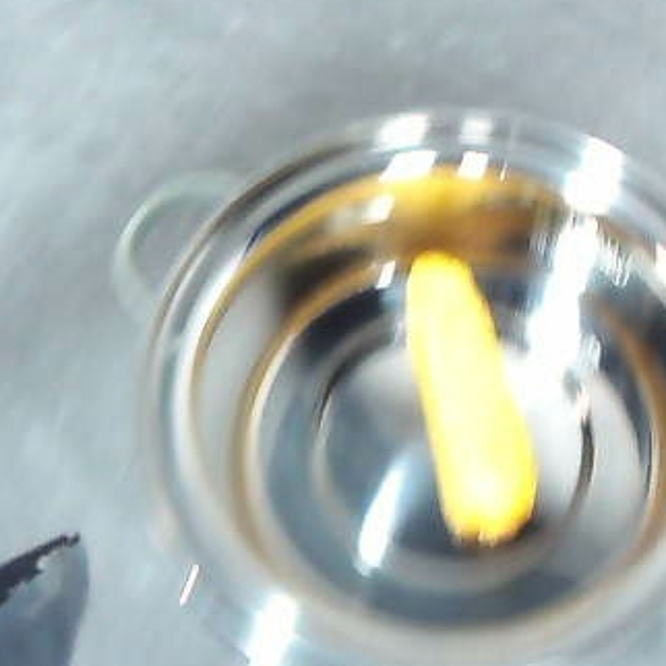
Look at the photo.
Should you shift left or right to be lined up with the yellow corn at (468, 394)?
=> Right.
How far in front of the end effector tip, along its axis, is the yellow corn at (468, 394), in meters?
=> 0.245 meters.
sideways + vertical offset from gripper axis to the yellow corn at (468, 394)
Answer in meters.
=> 0.018 meters to the right, 0.074 meters down.
